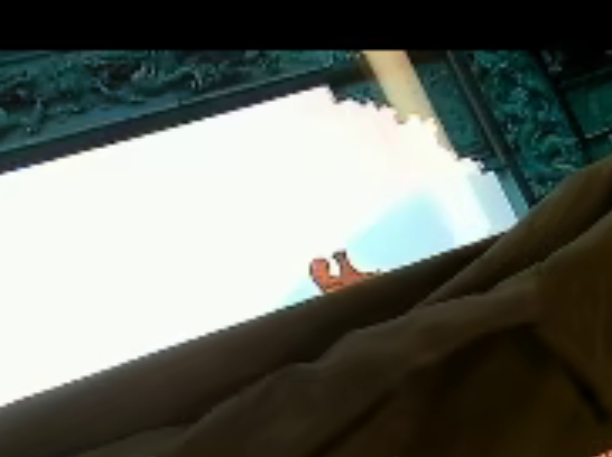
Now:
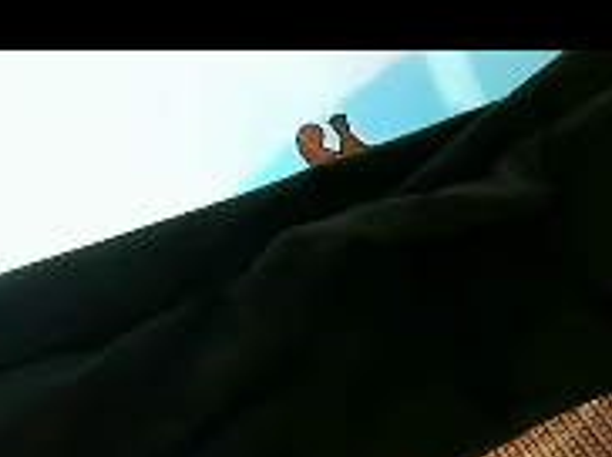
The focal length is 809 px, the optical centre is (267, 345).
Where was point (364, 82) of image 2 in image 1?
[393, 216]
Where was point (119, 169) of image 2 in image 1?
[201, 283]
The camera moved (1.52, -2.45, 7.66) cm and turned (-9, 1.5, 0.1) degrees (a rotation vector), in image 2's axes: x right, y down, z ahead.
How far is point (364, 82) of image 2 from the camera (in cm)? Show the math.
Same point in image 1: (393, 216)
Lens distortion: small
With the camera's turn undone = (393, 216) rotated by (9, -1.5, -0.1) degrees = (375, 82)
Shift in x = 375 - 364 = 11 px
Pixels from centre = 375 - 267 = 108 px
Depth = (focal length · move right - pixels from centre · move ahead) / shift = (809 · 1.52 - 108 · 7.66) / 11 = (1229.68 - 827.28) / 11 = 402.4 / 11 = 36.6 cm
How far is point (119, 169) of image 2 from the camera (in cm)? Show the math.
Same point in image 1: (201, 283)
Lens distortion: small
With the camera's turn undone = (201, 283) rotated by (9, -1.5, -0.1) degrees = (177, 152)
Shift in x = 177 - 119 = 58 px
Pixels from centre = 177 - 267 = -90 px
Depth = (focal length · move right - pixels from centre · move ahead) / shift = (809 · 1.52 - (-90) · 7.66) / 58 = (1229.68 - (-689.4)) / 58 = 1919.08 / 58 = 33.1 cm
